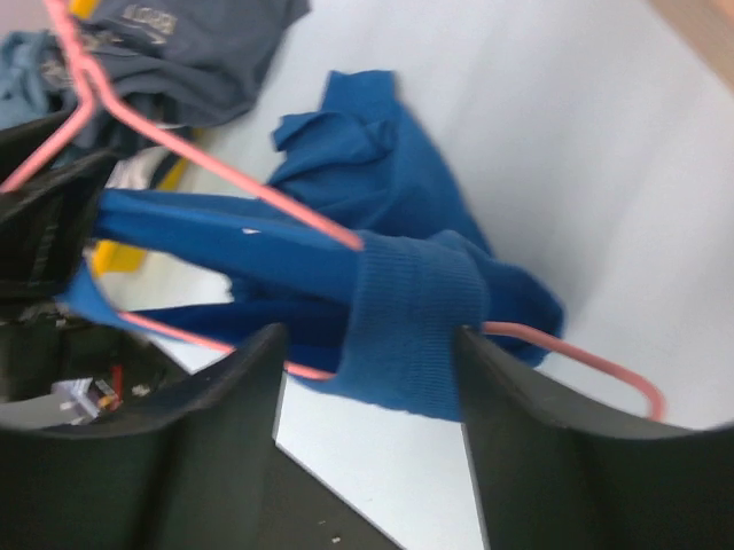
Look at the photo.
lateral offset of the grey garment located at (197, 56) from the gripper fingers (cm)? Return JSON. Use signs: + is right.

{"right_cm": -16.4}

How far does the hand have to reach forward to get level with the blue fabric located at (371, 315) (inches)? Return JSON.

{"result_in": 0.4}

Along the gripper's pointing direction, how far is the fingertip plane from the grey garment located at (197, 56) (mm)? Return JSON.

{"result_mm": 347}

